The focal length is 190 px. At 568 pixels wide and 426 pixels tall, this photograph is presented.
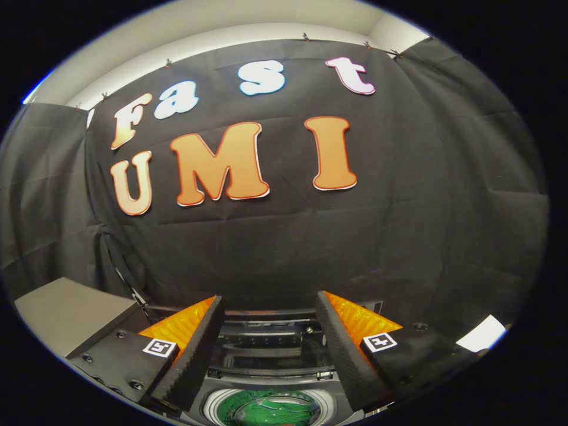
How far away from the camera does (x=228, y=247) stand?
75.2cm

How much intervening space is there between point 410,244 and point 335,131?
24.33 inches

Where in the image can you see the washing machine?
(272, 378)

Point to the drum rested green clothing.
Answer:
[269,409]

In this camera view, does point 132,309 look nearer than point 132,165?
Yes

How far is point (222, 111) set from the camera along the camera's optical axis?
68.1 cm

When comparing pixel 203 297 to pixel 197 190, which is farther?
pixel 203 297

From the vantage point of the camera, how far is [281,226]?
2.378 feet

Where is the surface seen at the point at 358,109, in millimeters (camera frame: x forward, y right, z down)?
(662, 321, -501)

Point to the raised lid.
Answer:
(269, 346)

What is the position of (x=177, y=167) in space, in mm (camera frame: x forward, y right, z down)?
(710, -445, -226)

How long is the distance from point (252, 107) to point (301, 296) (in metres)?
0.931

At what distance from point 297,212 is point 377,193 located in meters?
0.329

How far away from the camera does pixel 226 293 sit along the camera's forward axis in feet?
2.623

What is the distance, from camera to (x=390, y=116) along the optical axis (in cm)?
65.6

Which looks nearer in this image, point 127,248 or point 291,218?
point 291,218

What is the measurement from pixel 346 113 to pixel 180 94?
0.783 meters

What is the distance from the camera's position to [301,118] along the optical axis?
2.206 ft

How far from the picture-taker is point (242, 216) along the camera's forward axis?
727 mm

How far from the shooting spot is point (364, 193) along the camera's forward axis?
69.5cm
